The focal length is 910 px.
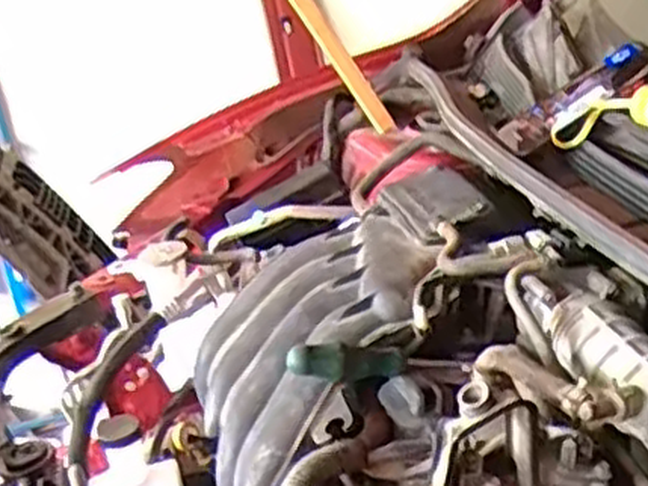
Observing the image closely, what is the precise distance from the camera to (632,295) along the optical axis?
2.574ft

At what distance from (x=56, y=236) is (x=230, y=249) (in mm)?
1113

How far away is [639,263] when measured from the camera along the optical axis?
58.4 centimetres

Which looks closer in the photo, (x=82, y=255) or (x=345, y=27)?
(x=82, y=255)

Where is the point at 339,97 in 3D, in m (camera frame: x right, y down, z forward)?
(0.021, -0.200, 1.244)

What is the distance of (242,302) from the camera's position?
918mm

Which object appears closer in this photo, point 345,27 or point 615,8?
point 615,8

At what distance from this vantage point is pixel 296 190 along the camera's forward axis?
118.8cm

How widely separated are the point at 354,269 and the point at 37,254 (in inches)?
49.55

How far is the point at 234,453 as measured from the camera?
747 mm

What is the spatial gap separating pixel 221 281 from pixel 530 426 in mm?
529

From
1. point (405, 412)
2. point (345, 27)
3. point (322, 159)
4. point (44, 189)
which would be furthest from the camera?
point (345, 27)

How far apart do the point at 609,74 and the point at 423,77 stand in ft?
0.99

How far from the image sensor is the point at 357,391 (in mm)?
732

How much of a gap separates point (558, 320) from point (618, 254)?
171 millimetres

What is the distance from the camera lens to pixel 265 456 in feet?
2.29

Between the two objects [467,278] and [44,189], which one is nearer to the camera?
[467,278]

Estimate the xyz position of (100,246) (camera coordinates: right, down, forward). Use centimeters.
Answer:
(-55.7, 0.9, 226.7)

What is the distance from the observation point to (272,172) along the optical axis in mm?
1261

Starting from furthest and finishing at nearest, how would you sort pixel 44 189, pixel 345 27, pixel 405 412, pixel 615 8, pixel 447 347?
1. pixel 345 27
2. pixel 44 189
3. pixel 615 8
4. pixel 447 347
5. pixel 405 412

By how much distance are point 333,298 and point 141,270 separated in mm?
309

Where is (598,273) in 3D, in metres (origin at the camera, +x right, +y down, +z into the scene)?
(0.245, 0.028, 0.801)

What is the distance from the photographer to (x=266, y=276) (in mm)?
925
